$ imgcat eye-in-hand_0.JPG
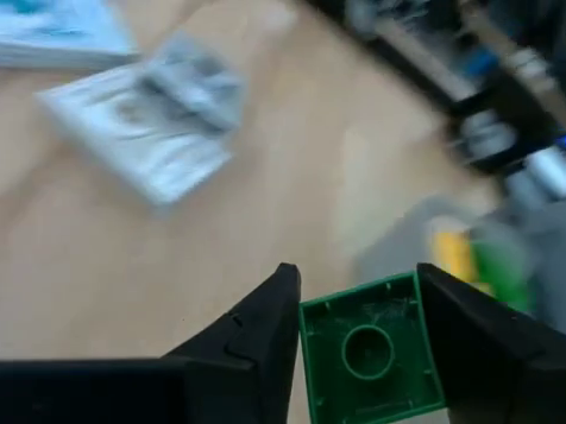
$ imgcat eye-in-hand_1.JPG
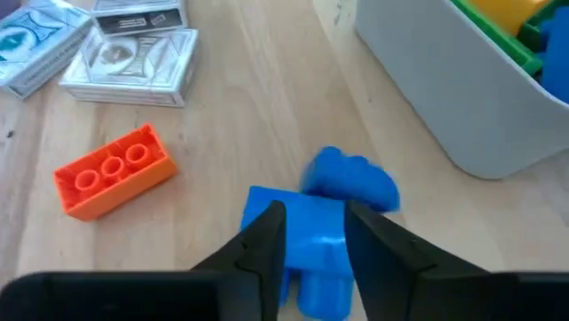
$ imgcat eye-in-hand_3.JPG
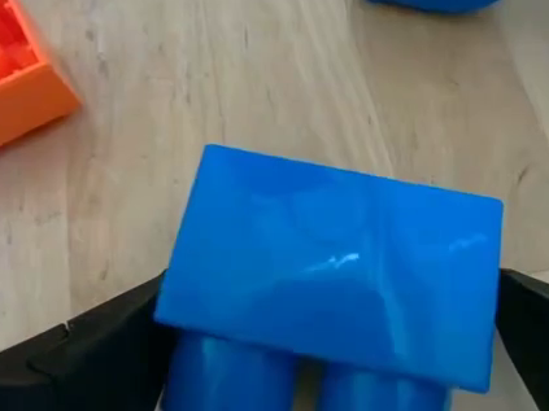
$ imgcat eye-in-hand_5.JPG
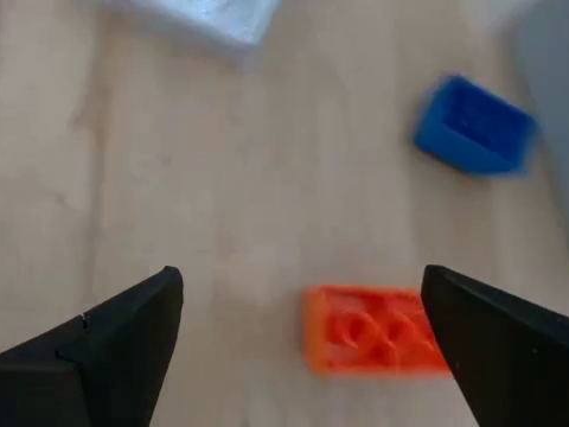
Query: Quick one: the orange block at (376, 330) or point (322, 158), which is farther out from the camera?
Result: Point (322, 158).
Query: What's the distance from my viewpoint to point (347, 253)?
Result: Around 173 millimetres.
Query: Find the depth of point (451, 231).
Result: Around 190 millimetres.
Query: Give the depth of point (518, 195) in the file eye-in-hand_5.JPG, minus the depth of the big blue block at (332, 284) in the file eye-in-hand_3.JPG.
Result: 125 millimetres.
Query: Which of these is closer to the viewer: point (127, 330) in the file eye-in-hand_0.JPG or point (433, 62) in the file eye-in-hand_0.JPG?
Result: Point (127, 330) in the file eye-in-hand_0.JPG.
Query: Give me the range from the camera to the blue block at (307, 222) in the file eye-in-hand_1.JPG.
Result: Around 144 millimetres.
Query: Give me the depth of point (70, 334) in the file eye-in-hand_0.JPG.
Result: Around 186 millimetres.
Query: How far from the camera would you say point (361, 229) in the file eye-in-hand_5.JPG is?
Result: Around 178 millimetres.
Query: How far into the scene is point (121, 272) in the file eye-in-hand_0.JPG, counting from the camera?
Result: Around 212 millimetres.
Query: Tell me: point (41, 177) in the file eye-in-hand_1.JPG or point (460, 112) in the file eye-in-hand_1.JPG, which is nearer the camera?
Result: Point (460, 112) in the file eye-in-hand_1.JPG.
